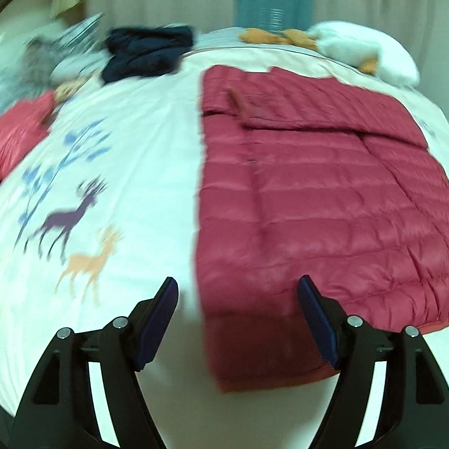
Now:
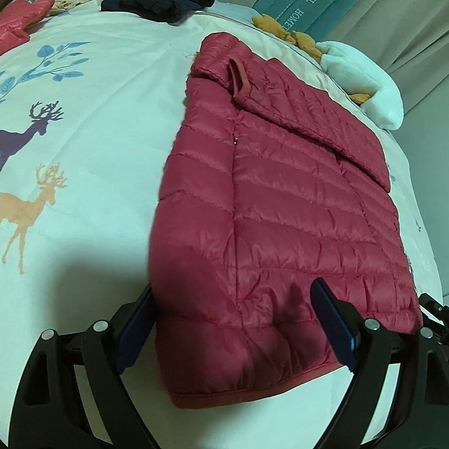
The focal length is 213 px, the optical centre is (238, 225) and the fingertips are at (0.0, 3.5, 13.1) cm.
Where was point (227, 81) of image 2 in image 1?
[232, 109]
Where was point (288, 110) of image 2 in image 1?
[293, 113]
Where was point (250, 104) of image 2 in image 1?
[255, 122]
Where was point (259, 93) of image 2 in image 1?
[261, 109]
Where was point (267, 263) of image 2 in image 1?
[296, 257]
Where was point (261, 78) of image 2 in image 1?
[259, 94]
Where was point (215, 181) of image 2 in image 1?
[238, 201]
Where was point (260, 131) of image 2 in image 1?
[273, 142]
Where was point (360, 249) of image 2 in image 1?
[397, 219]
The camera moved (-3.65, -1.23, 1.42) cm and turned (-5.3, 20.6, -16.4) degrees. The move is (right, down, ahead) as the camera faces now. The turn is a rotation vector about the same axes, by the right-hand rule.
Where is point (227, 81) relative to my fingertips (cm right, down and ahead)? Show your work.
Match in image 1: (232, 109)
Lens distortion: too large to triangulate
Depth by eye ≈ 22.2 cm
Right of the camera ≈ -1.4 cm
Down from the camera ≈ -17.9 cm
Offset = (right, down, depth) − fingertips = (-1.4, -17.9, 22.2) − (0.0, 3.5, 13.1) = (-1.4, -21.4, 9.1) cm
If I closed now, would that point be between the fingertips? no
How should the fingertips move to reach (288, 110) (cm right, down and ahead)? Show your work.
Match in image 1: (293, 113)
Lens distortion: too large to triangulate
Depth by eye ≈ 22.8 cm
Right of the camera ≈ 6.1 cm
Down from the camera ≈ -13.9 cm
Offset = (right, down, depth) − fingertips = (6.1, -13.9, 22.8) − (0.0, 3.5, 13.1) = (6.1, -17.4, 9.7) cm
If I closed now, would that point be between the fingertips? no
